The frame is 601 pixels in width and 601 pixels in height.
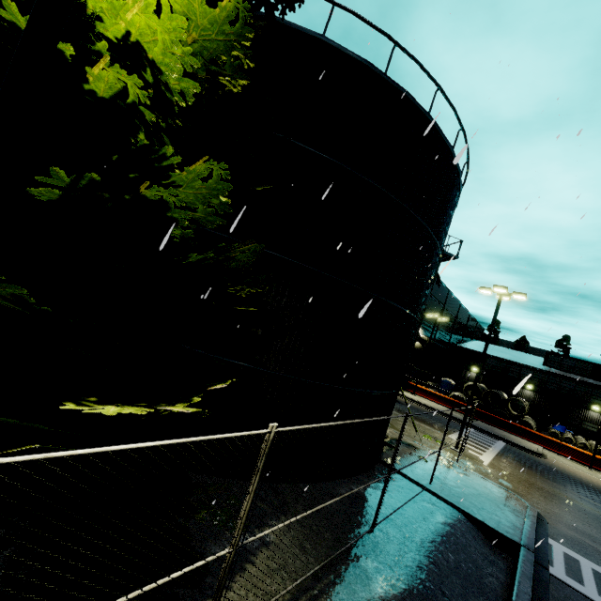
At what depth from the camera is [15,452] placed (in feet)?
10.4

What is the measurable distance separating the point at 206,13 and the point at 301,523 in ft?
31.7

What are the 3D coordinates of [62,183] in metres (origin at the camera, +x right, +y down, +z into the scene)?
(-2.10, -1.03, 2.65)

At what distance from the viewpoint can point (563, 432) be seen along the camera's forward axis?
30.5 meters

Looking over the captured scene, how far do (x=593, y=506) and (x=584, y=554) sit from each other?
8.61 meters

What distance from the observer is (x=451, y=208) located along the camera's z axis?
41.5 ft

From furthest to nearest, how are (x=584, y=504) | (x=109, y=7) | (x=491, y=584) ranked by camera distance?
(x=584, y=504)
(x=491, y=584)
(x=109, y=7)

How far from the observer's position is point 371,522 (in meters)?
8.08

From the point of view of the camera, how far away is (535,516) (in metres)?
11.7

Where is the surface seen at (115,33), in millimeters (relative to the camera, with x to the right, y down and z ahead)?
(-1903, -2756, 3100)

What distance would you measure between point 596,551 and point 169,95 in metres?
18.6

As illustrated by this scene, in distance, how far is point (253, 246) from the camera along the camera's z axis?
14.8ft

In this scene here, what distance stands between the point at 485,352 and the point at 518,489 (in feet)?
23.1

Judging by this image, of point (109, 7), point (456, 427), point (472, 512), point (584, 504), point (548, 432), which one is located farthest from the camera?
point (548, 432)

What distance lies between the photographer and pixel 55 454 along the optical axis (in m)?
2.26

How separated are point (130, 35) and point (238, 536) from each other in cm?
598

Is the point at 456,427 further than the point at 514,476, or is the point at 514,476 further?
the point at 456,427

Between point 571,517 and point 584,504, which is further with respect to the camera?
point 584,504

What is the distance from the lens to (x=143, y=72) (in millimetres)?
3422

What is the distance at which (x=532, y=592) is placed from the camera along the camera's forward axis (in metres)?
7.50

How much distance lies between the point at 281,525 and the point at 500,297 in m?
18.9

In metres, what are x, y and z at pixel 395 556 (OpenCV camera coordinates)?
(2.25, 6.03, 7.08)

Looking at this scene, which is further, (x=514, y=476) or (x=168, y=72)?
(x=514, y=476)
